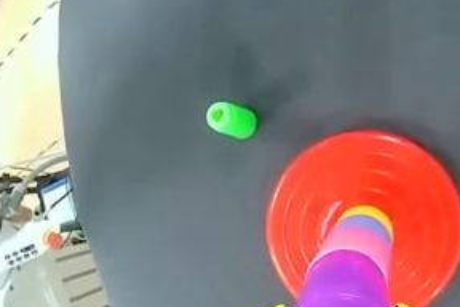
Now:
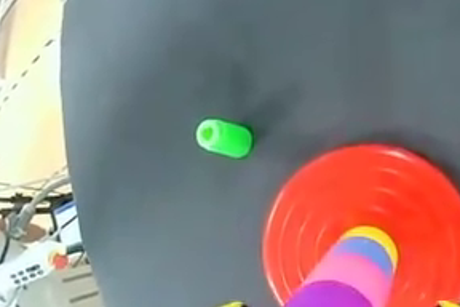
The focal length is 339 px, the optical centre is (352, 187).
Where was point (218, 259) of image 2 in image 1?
[219, 237]
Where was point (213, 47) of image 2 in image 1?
[218, 31]
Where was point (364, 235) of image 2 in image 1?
[365, 214]
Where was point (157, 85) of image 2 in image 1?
[160, 67]
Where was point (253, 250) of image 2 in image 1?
[254, 228]
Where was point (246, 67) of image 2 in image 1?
[251, 53]
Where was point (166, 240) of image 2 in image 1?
[168, 219]
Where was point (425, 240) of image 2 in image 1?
[419, 221]
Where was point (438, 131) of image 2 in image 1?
[432, 121]
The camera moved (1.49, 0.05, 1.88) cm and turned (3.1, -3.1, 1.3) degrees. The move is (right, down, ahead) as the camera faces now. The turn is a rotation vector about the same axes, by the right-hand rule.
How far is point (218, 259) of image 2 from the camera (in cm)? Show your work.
Same point in image 1: (219, 237)
Lens distortion: too large to triangulate
Depth by eye: about 29.3 cm
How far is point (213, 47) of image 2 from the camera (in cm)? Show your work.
Same point in image 1: (218, 31)
Lens distortion: too large to triangulate
Depth by eye: about 29.7 cm
